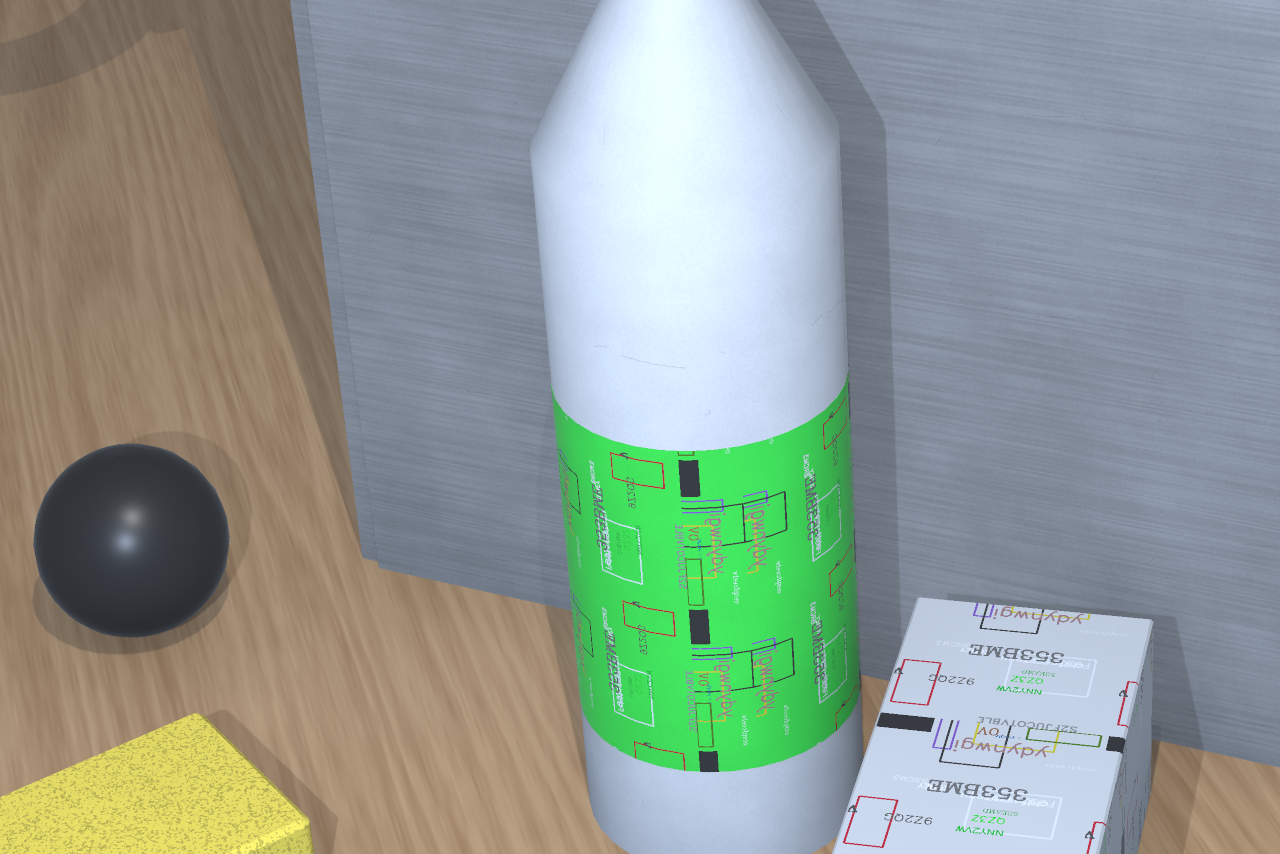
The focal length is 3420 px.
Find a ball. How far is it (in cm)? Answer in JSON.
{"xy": [131, 540], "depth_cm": 114.3}
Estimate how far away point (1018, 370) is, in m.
1.049
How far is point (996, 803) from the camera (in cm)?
96.8
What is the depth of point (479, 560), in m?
1.189
